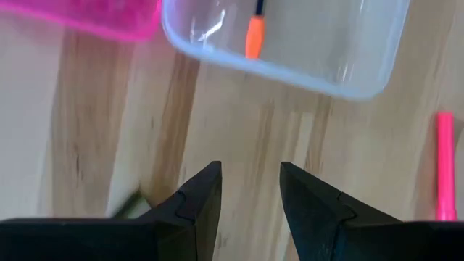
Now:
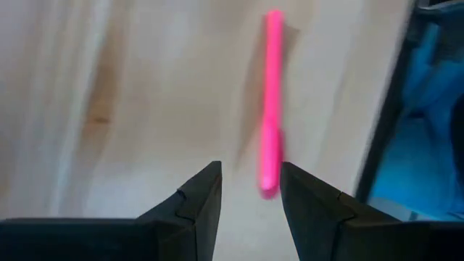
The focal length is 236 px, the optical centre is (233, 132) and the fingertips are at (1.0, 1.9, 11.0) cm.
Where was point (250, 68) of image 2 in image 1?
[422, 163]
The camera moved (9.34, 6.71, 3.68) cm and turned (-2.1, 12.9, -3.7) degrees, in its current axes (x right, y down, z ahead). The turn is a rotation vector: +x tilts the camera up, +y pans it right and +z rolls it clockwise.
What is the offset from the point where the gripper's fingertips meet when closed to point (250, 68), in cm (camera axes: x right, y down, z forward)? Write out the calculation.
In image 1: (422, 163)
Lens distortion: small
Corrected for the turn = (422, 163) rotated by (2.1, -12.9, 3.7) degrees = (345, 160)
Disparity in x = 345 − 250 = 95 px
Pixels from centre = 345 − 233 = 112 px
Depth = (focal length × move right − pixels from centre × move ahead) / disparity = (236 × 9.34 − 112 × 3.68) / 95 = (2204.24 − 412.16) / 95 = 1792.08 / 95 = 18.9 cm
Right of the camera = (x − centre x) × depth / focal length = (250 − 233) × 18.9 / 236 = 1.4 cm
Down from the camera = (y − centre y) × depth / focal length = (68 − 132) × 18.9 / 236 = -5.1 cm
From the fingertips = (right, down, depth) − fingertips = (1.4, -5.1, 18.9) − (1.0, 1.9, 11.0) = (0.4, -7.0, 7.9) cm
Between the fingers? no
